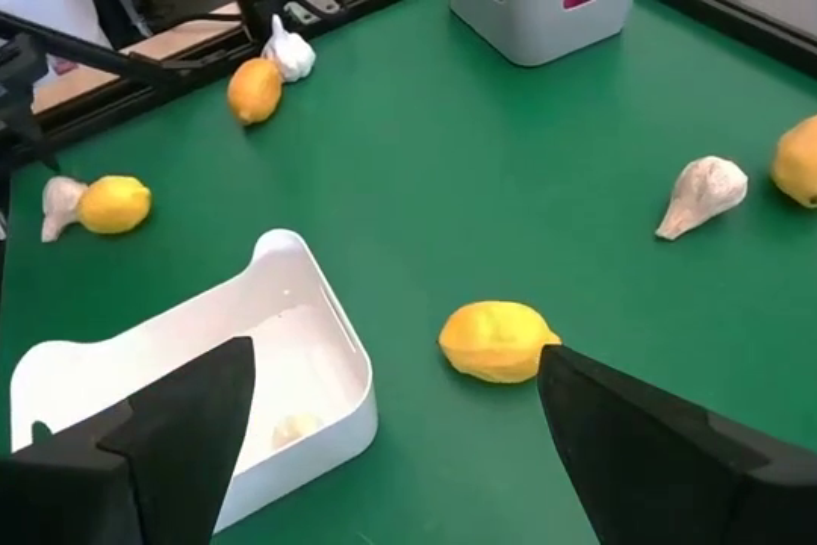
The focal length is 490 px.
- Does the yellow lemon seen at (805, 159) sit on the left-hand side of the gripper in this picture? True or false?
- False
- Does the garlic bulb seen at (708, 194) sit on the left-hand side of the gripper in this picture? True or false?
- False
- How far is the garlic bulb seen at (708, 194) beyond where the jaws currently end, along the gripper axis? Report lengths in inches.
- 9.1 inches
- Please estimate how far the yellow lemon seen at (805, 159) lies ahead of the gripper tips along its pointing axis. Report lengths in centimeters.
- 22.9 centimeters
